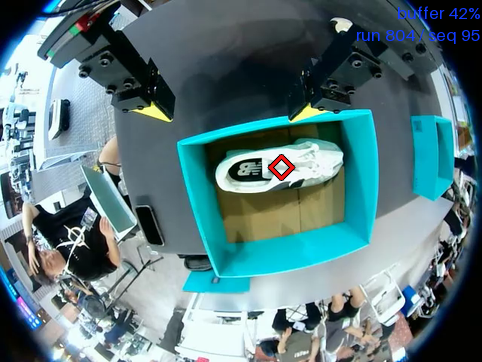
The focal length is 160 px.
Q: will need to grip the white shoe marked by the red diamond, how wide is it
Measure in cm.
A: The width across the white shoe marked by the red diamond works out to 7.8 centimeters.
